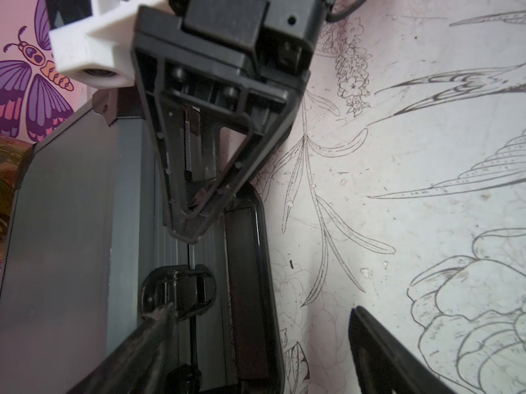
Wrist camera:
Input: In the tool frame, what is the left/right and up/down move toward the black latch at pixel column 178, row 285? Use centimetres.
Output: left 5.3 centimetres, then down 2.2 centimetres
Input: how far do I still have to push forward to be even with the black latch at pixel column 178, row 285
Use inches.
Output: 1.4 inches
